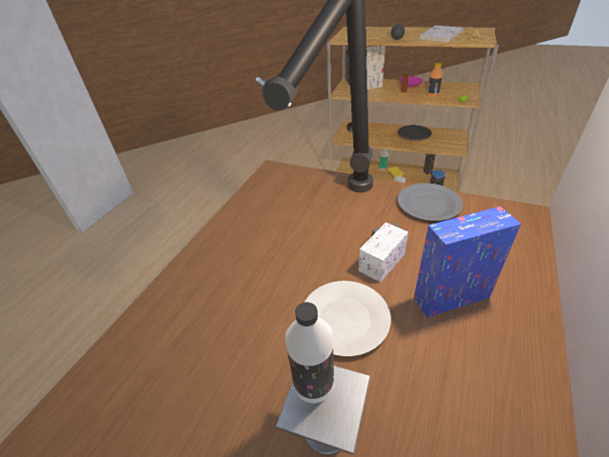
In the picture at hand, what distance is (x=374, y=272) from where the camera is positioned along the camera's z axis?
0.905 meters

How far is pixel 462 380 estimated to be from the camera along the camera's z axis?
712mm

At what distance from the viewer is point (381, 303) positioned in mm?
845

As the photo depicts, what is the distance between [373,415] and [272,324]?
290mm

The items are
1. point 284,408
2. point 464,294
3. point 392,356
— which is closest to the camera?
point 284,408

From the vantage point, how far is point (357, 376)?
2.001 ft

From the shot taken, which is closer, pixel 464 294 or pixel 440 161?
pixel 464 294

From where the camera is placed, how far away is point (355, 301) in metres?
0.868

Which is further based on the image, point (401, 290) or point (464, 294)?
point (401, 290)

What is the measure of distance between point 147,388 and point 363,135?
2.810 ft

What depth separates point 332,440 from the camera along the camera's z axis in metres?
0.539

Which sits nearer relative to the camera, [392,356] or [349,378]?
[349,378]

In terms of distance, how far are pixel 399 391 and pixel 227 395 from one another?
336 mm

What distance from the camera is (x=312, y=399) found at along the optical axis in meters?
0.573

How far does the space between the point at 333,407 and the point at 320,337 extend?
0.161m

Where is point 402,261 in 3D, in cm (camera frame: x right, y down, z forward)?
(26.0, 8.7, 96.0)

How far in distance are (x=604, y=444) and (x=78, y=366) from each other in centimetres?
97.1

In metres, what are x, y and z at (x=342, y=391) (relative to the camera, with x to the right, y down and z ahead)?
(0.061, 0.266, 0.592)

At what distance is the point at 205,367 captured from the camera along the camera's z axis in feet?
2.526

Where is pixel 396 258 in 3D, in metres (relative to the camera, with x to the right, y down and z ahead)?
(0.236, 0.077, 0.934)

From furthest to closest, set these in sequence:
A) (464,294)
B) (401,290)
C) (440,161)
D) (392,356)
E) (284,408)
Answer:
1. (440,161)
2. (401,290)
3. (464,294)
4. (392,356)
5. (284,408)

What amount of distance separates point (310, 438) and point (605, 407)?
0.455 metres

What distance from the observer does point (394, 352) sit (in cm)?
76.6
